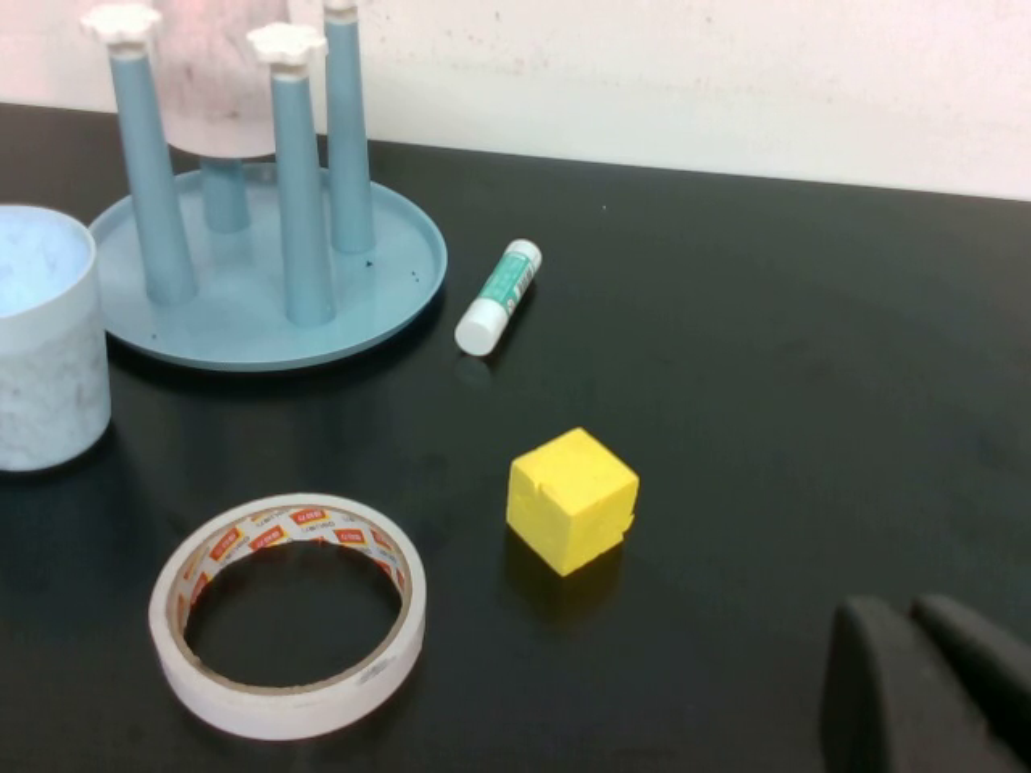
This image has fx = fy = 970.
- nearer the camera, the tape roll at pixel (324, 707) or the glue stick at pixel (477, 334): tape roll
- the tape roll at pixel (324, 707) aperture needed (millimetres): 98
- depth reading for the yellow block at pixel (571, 490) (millimetres): 392
- the cup at pixel (55, 390) depth (millimetres): 402
